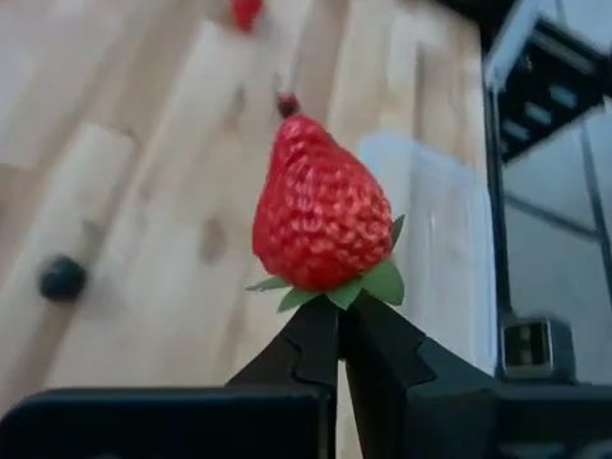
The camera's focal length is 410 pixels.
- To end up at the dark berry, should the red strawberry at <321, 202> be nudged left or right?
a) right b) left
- b
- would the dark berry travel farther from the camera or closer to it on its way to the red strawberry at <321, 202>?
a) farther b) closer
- b
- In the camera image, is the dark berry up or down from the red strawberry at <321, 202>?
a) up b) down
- b
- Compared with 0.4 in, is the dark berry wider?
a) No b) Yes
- b
